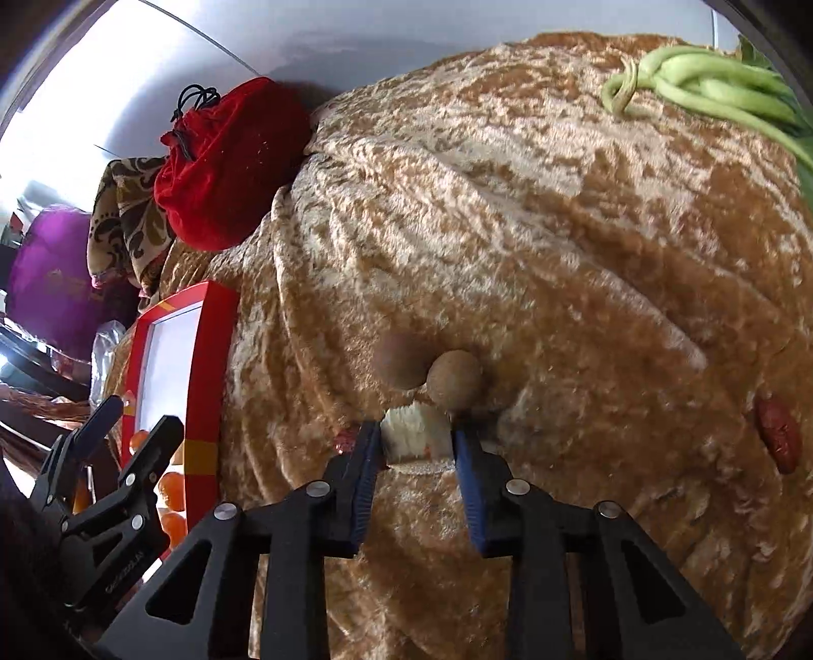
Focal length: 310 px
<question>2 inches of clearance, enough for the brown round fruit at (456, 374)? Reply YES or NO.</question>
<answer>YES.</answer>
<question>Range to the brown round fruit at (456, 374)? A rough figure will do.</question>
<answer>Around 4 inches.</answer>
